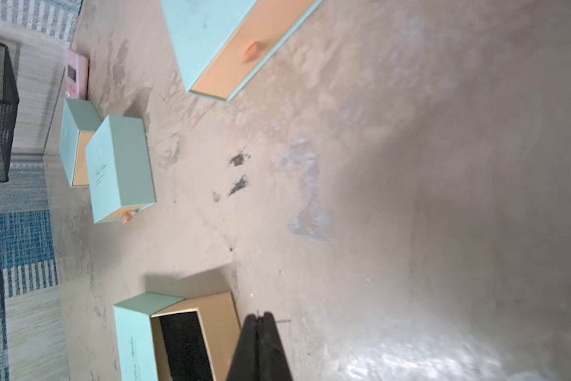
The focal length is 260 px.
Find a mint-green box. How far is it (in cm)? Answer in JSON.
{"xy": [80, 122], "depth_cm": 36.7}
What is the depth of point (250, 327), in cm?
8.4
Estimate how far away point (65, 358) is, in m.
0.690
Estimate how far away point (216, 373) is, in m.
0.170
